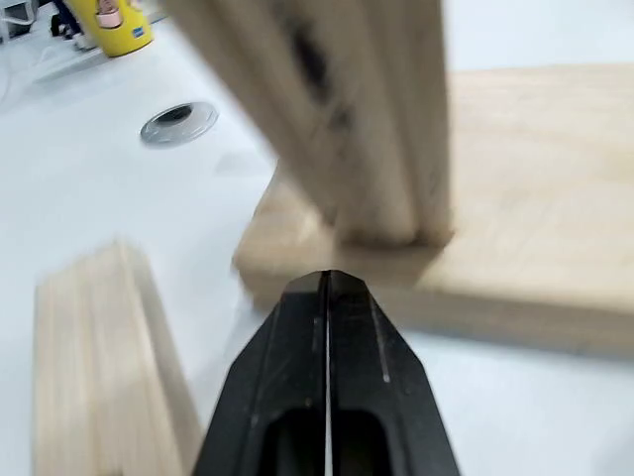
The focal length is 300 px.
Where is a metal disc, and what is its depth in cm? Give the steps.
Position in the image: (183, 123)
Endpoints: (141, 137), (216, 112)
Span in the image = √((216 − 141)² + (137 − 112)²) = 79 px
Real span ≈ 6.7 cm
Distance from the camera = focal length × real span ÷ span in the image = 300 × 6.7 ÷ 79 = 25.4 cm
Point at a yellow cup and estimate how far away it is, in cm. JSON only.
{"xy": [102, 15], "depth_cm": 37.9}
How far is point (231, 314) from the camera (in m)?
0.139
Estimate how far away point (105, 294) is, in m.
0.140
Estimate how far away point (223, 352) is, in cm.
13.0
